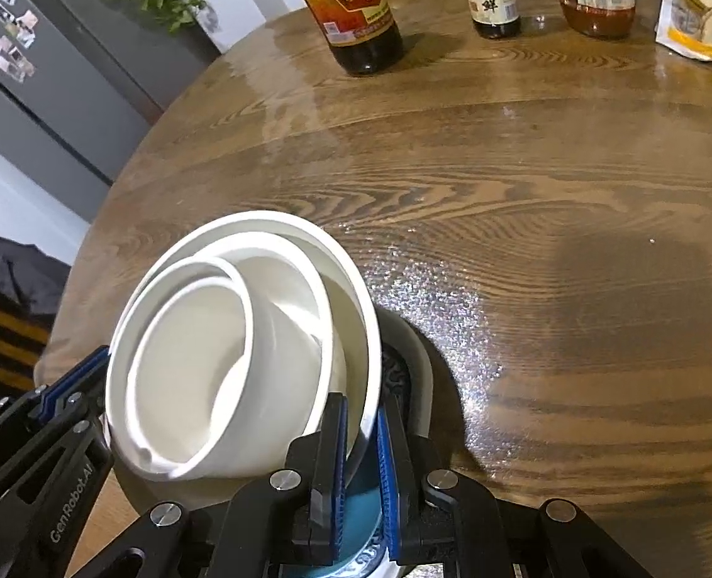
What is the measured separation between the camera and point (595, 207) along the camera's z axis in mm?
184

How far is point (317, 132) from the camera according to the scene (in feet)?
0.972

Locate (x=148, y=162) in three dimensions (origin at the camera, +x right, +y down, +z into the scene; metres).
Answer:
(-0.251, -0.156, 0.406)

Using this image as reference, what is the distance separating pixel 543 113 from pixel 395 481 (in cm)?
25.2

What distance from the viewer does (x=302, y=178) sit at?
0.276m

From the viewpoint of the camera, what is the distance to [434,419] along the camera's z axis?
170 millimetres

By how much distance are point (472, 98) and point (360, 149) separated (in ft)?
0.306

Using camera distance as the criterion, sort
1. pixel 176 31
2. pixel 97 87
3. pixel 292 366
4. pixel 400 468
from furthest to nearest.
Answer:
pixel 176 31, pixel 97 87, pixel 292 366, pixel 400 468

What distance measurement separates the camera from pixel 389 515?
71mm

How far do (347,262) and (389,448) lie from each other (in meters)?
0.066

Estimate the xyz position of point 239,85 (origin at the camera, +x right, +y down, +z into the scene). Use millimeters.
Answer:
(-139, -246, 405)

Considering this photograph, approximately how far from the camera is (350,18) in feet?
0.838

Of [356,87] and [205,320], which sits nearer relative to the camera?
[205,320]

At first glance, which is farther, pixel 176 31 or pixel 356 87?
pixel 176 31

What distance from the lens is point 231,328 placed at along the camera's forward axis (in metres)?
0.167

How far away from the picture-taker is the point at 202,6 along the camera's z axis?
98.8 cm

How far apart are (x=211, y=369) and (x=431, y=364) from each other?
0.344ft

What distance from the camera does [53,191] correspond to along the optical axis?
4.356ft

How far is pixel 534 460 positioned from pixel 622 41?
0.349m

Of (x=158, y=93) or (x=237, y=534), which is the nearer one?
(x=237, y=534)

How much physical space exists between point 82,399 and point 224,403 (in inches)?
2.71

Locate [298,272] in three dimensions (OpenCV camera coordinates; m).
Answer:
(-0.021, -0.006, 0.143)

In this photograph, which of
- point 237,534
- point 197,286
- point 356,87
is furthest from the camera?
point 356,87
